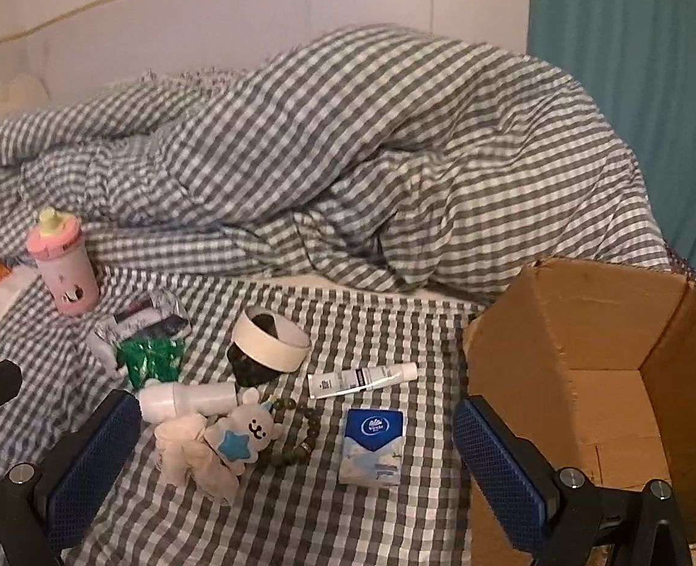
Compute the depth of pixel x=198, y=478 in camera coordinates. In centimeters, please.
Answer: ~26.4 cm
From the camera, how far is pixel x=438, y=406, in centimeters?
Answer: ~36.6 cm
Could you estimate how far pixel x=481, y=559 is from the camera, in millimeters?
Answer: ~194 mm
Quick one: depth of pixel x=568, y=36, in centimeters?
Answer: ~95.5 cm
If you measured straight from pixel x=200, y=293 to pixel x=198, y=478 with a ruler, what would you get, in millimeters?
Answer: ~284 mm
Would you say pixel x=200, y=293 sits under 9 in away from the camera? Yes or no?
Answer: no
